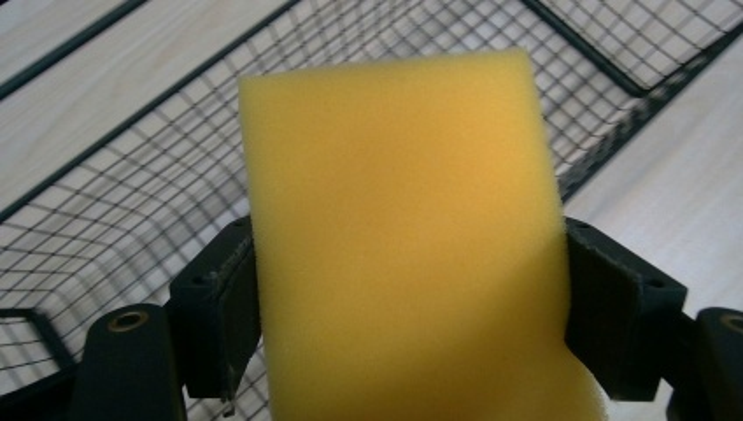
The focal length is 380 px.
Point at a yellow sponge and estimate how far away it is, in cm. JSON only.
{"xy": [403, 246], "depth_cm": 7.8}
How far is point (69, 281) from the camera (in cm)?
22.5
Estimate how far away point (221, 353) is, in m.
0.066
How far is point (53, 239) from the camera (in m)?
0.231
